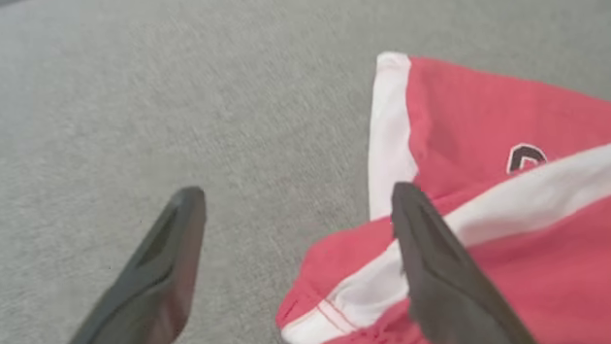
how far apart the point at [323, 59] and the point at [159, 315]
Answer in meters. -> Approx. 0.193 m
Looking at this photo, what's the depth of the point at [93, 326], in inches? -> Approx. 2.8 in
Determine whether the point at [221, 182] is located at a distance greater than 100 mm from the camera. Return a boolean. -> True
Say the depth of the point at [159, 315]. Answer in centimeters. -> Approx. 7.7 cm
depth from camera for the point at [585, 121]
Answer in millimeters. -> Approx. 215 mm
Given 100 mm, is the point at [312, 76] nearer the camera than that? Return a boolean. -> False
